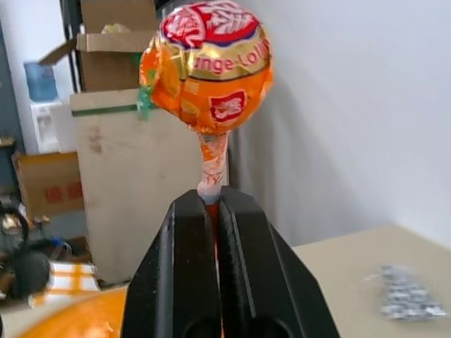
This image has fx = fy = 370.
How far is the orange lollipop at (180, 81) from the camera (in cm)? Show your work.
Actual span: about 3.0 cm
Opposite edges: (140, 62), (251, 116)
Span in the image = sqrt((251 - 140)^2 + (116 - 62)^2) = 123 px
Depth = focal length * actual span / span in the image = 370 * 3.0 / 123 = 9.0 cm
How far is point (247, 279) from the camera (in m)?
0.063
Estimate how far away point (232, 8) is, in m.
0.090
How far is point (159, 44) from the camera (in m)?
0.089
